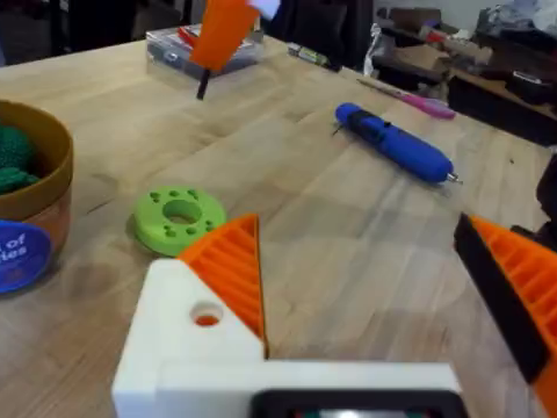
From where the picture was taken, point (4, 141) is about 307mm away.
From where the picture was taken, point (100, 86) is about 605mm away.
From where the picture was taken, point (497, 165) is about 740mm away.
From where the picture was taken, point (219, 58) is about 247mm away.
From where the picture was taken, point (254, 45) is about 826mm away.
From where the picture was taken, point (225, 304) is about 113mm away.
